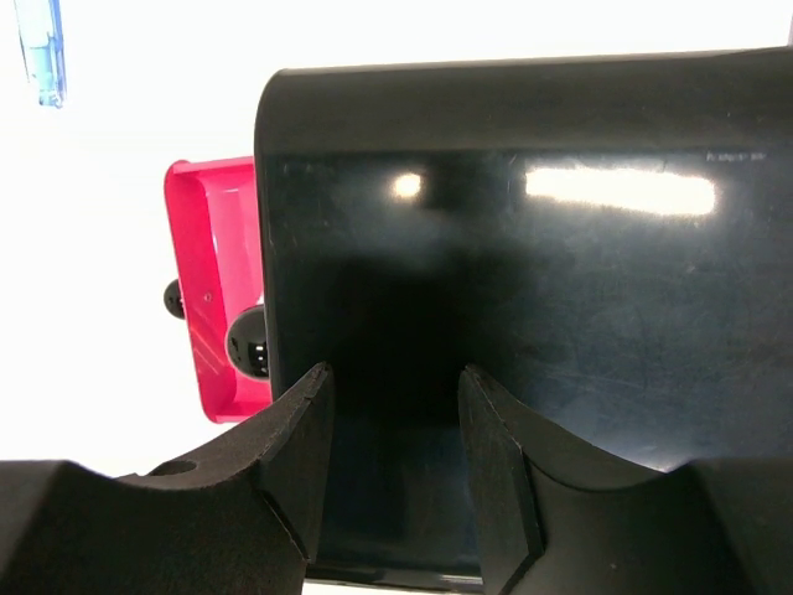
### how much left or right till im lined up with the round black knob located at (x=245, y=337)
57 millimeters to the left

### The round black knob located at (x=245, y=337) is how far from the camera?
around 184 millimeters

